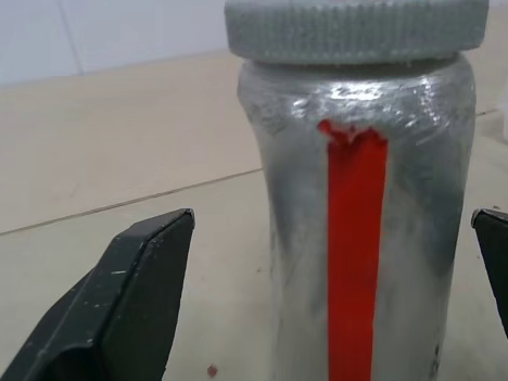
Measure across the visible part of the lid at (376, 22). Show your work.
Actual span ≈ 4.4 cm
Edge pixels: (225, 28), (487, 19)
Span in pixels = sqrt((487 - 225)^2 + (28 - 19)^2) = 262 px
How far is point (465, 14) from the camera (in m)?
0.065
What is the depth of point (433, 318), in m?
0.097
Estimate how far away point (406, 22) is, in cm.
6.2
